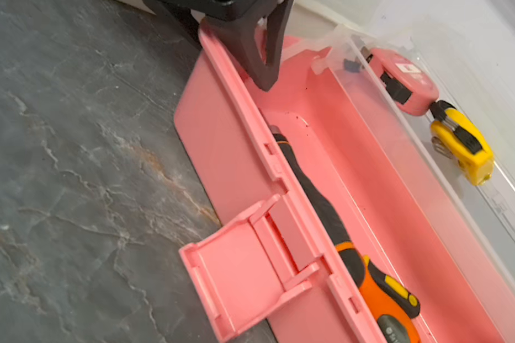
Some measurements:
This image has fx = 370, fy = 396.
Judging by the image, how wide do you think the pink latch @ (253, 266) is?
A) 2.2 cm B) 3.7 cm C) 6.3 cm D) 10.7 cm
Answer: C
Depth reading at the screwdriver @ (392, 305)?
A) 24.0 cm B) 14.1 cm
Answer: A
